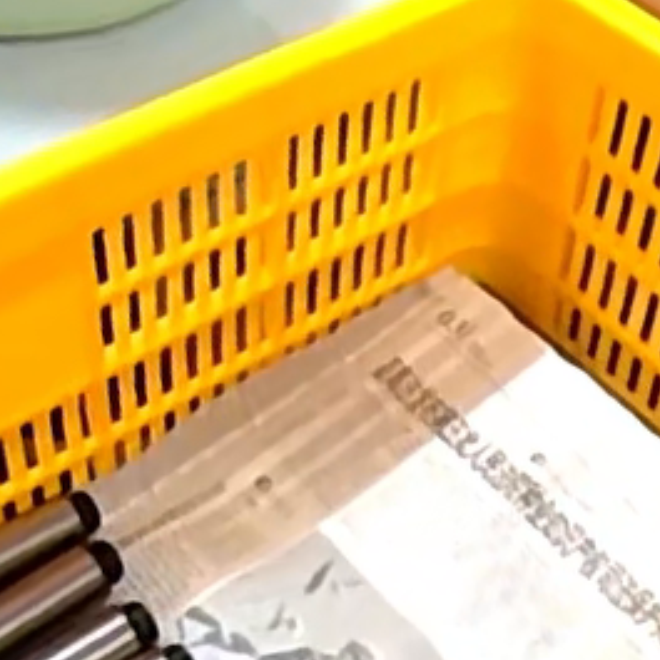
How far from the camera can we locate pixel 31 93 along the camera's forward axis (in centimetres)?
67.2

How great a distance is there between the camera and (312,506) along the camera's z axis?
652 mm

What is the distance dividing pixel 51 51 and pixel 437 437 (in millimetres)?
272

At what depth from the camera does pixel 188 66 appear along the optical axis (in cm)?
72.9

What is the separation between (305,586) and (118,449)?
4.21 inches

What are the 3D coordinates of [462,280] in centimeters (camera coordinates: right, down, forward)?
(6.9, -2.6, 73.4)

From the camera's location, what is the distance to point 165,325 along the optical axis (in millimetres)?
624

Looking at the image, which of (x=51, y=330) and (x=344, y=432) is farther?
(x=344, y=432)

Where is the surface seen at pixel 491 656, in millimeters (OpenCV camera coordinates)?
(68, 136, 604)

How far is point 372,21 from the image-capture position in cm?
58.5

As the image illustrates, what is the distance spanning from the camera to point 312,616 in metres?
0.610

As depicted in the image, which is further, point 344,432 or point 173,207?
point 344,432

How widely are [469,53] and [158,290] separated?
0.176 m

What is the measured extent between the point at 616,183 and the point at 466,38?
101mm

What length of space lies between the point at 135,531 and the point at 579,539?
0.652ft

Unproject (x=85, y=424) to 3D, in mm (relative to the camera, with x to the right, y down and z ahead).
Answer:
(-108, 41, 631)

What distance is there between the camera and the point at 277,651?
0.598m

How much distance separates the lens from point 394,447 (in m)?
0.676

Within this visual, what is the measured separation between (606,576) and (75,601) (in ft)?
0.750

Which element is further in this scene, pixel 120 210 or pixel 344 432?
pixel 344 432

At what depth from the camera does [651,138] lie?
61.1 cm
